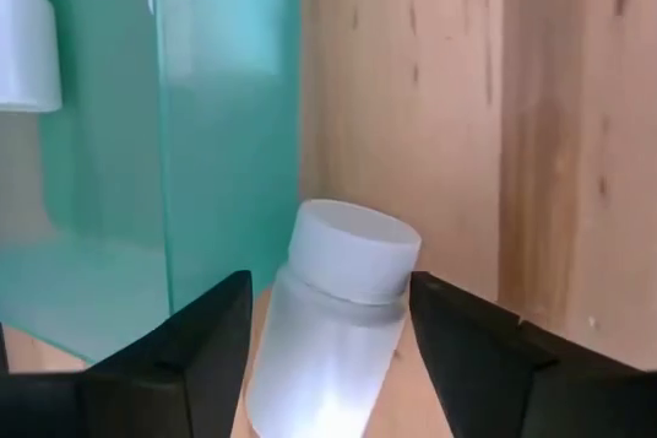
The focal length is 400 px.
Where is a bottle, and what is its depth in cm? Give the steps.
Pixel: (334, 325)
Endpoints: (268, 311), (396, 342)
Size in the image = sqrt((396 - 268)^2 + (342 - 311)^2) = 132 px
Real size: about 3.5 cm
Depth = focal length * real size / size in the image = 400 * 3.5 / 132 = 10.6 cm
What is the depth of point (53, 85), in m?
0.157
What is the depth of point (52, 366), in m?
0.248
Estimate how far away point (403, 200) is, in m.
0.126
